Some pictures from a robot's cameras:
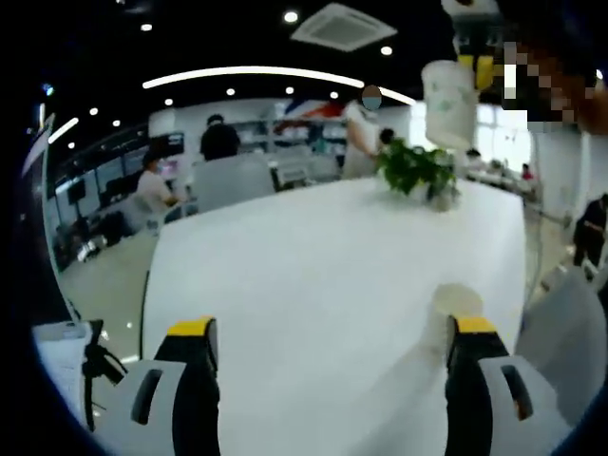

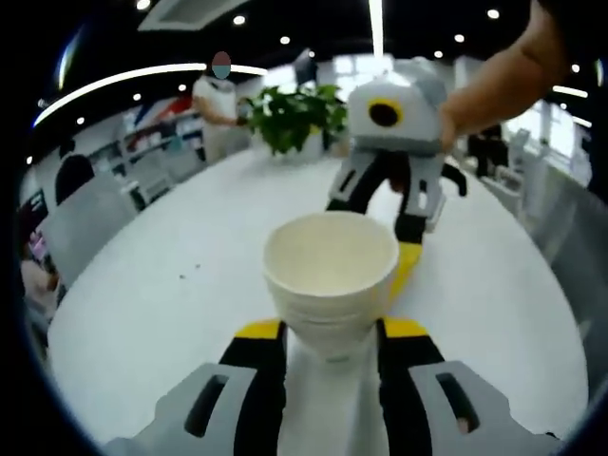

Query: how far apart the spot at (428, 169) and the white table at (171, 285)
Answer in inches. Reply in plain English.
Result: approx 14.4in
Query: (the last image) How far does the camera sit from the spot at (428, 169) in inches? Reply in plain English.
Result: Around 5.8in.
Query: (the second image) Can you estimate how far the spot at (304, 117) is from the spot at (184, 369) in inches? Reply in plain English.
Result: Around 25.7in, point to point.
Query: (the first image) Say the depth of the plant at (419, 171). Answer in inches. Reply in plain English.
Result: I'd say 29.9in.
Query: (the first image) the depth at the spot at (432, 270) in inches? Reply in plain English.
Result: Close to 16.7in.
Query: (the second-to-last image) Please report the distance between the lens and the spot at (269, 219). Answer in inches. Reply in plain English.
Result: Estimated at 30.2in.
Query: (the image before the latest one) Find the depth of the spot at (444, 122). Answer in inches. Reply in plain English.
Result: Close to 5.6in.
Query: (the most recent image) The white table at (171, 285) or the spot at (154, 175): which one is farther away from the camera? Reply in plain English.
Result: I think the spot at (154, 175).
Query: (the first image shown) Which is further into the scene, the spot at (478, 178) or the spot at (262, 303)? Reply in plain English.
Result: It's the spot at (478, 178).
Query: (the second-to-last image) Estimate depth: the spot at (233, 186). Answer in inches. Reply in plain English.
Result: Looks like 39.6in.
